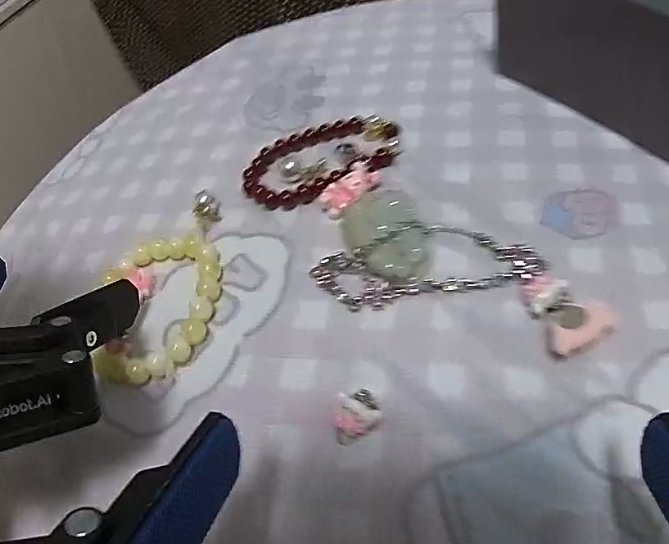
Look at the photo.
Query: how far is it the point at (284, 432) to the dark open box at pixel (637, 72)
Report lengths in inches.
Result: It comes to 9.0 inches.
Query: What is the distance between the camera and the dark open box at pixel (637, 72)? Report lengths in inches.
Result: Estimated at 8.1 inches.
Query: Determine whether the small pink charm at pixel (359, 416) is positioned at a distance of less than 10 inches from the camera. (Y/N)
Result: Y
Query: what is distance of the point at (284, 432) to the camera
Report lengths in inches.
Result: Its depth is about 6.1 inches.
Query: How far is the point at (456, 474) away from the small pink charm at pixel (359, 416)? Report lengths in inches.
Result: About 1.4 inches, straight-line.
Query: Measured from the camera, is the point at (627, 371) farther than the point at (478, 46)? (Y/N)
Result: N
